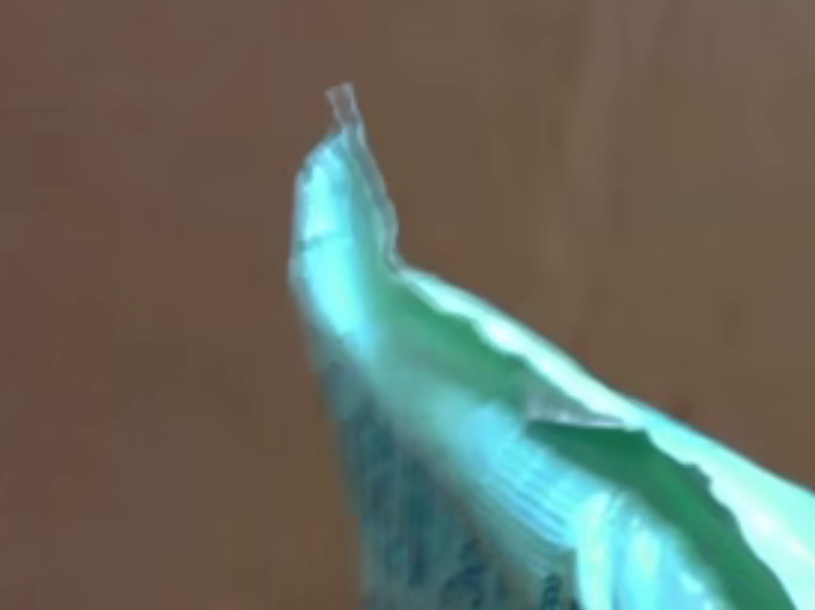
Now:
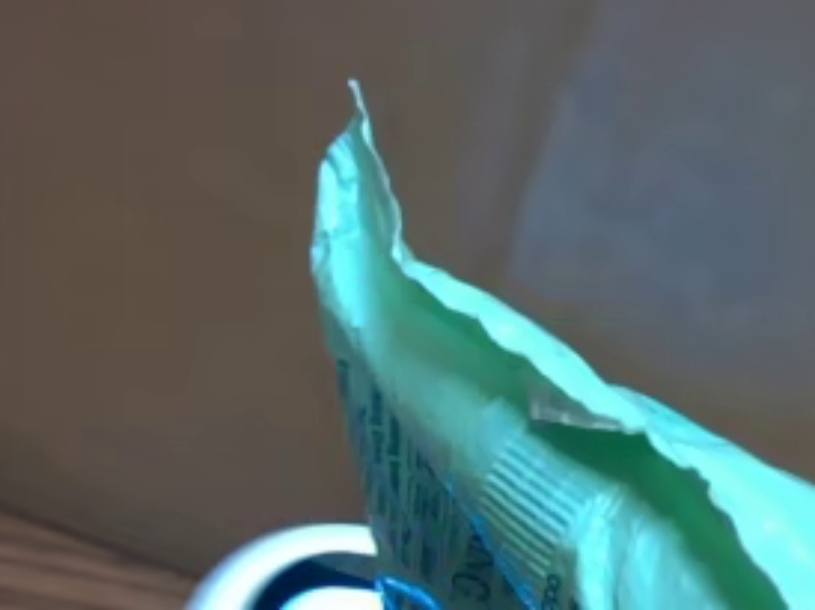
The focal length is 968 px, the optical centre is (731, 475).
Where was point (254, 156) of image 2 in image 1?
[254, 602]
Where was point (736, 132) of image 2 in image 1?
hidden
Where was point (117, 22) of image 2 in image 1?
[162, 528]
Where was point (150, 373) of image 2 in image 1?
out of view
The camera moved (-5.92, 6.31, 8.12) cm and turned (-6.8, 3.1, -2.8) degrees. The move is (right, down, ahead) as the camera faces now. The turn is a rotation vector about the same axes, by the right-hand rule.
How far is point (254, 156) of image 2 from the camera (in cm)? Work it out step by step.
Match in image 1: (254, 602)
Lens distortion: small
Corrected for the turn = (254, 602) rotated by (6.8, -3.1, 2.8) degrees = (188, 463)
Disparity in y = 463 - 156 = 307 px
Pixels from centre = 463 - 475 = -12 px
Depth = (focal length · move down - pixels from centre · move ahead) / disparity = (968 · 6.31 - (-12) · 8.12) / 307 = (6108.08 - (-97.44)) / 307 = 6205.52 / 307 = 20.2 cm
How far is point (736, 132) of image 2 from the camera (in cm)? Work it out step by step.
Match in image 1: hidden, so can't triangulate
Estimated depth ≈ 18.4 cm
